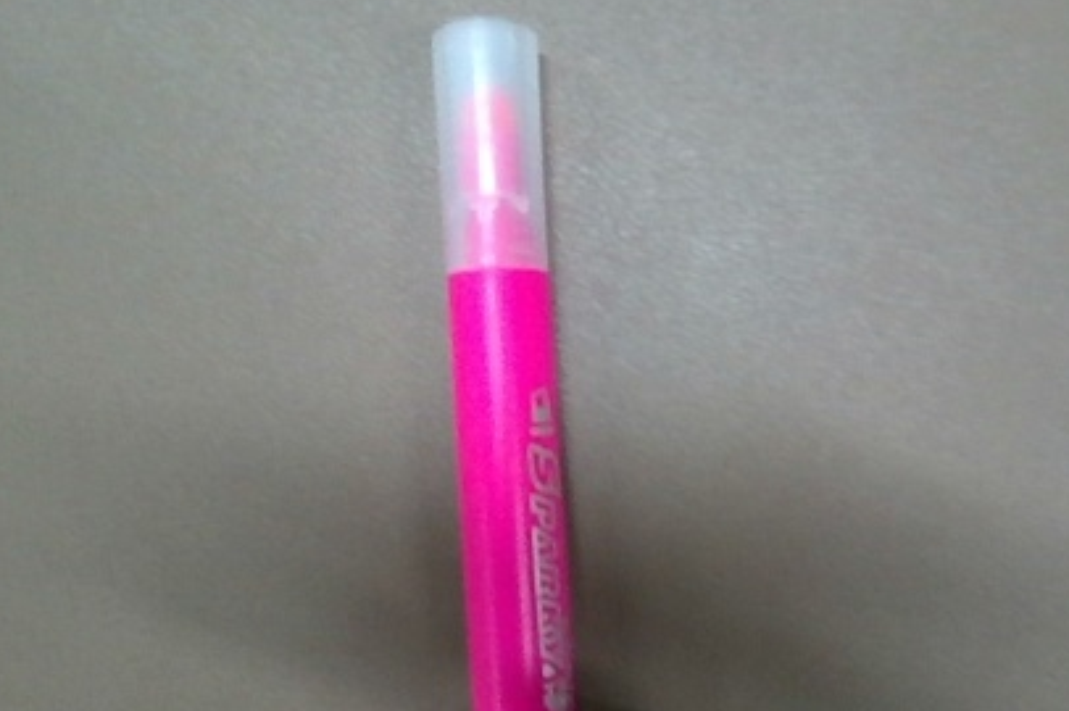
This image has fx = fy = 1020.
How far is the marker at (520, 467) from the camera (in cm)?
14.2
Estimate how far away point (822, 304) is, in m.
0.15
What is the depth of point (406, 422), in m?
0.15
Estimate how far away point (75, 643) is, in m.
0.16
